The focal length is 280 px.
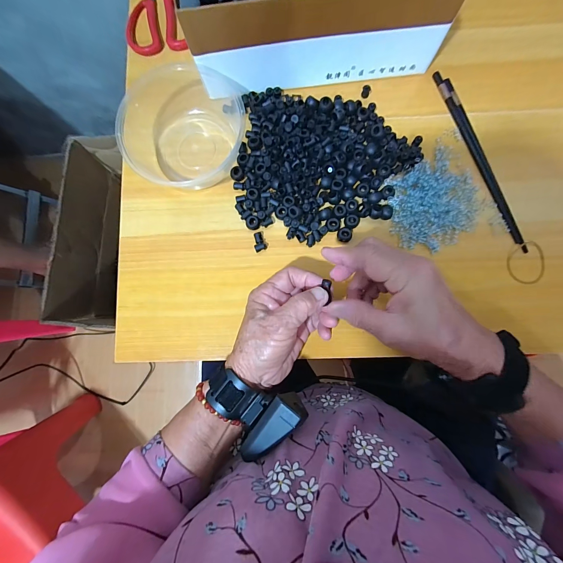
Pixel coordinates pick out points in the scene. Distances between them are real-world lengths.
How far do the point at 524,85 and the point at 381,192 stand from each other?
0.252 meters

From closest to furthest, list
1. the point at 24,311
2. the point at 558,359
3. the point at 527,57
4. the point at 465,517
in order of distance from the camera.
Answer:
the point at 465,517 → the point at 527,57 → the point at 558,359 → the point at 24,311

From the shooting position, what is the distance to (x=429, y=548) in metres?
0.176

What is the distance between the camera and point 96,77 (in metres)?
0.661

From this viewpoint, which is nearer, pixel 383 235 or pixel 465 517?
pixel 465 517

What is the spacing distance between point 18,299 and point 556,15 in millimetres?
1362

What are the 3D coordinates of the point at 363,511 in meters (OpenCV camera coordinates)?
(0.060, 0.169, 0.207)

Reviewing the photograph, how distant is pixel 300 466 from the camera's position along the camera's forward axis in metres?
0.252

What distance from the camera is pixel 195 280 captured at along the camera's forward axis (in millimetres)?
352

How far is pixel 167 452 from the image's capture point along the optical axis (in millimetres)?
253

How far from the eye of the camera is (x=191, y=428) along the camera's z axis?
0.258m

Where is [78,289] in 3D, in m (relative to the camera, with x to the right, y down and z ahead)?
(-0.483, 0.020, 0.670)

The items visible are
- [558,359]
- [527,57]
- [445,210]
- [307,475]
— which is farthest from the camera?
[558,359]

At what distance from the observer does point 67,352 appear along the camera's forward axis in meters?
0.865

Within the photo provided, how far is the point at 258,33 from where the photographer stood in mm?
298

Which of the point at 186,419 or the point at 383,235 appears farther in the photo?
the point at 383,235

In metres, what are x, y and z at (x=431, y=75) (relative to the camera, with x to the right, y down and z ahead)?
(0.195, -0.268, 0.366)

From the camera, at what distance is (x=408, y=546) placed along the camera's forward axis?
0.588ft

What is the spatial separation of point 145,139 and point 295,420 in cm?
38.2

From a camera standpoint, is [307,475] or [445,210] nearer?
[307,475]

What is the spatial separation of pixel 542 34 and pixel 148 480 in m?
0.694

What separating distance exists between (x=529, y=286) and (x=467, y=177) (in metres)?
0.150

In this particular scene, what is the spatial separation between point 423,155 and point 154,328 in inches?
15.39
